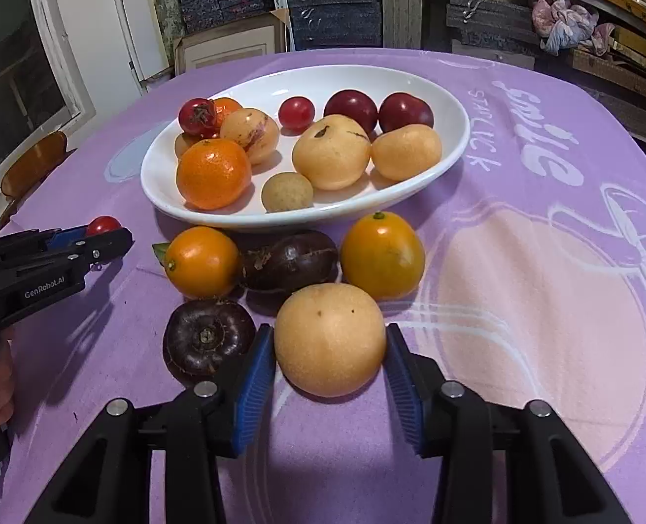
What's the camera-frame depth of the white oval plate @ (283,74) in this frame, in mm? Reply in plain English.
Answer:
The distance between the lens and the white oval plate @ (283,74) is 291 mm.
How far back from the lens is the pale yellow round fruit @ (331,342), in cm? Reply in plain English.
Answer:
The distance between the lens and the pale yellow round fruit @ (331,342) is 10.2 cm.
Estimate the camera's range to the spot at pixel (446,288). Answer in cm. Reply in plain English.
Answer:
The estimated depth of the spot at pixel (446,288) from the camera is 14.1 cm.
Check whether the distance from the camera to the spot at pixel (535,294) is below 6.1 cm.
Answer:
no
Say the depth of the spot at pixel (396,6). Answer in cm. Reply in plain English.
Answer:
The distance between the lens and the spot at pixel (396,6) is 85.5 cm.
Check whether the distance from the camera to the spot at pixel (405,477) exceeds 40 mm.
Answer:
yes
